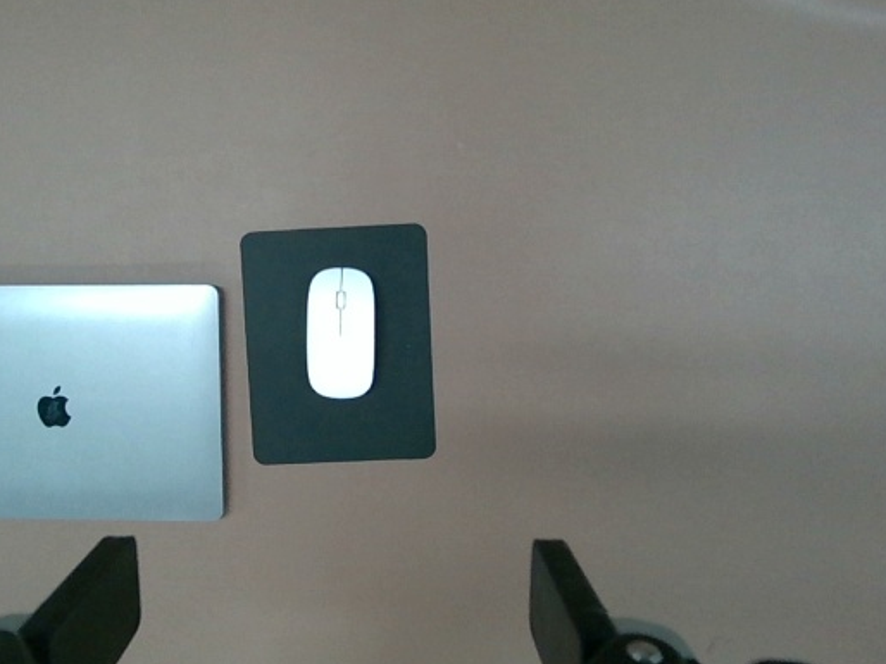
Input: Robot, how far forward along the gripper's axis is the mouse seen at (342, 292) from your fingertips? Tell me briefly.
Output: Approx. 41.4 cm.
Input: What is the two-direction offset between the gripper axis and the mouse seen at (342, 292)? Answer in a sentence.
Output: The gripper should go 1.9 cm to the left and 5.1 cm up.
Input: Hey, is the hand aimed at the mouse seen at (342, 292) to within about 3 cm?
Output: No
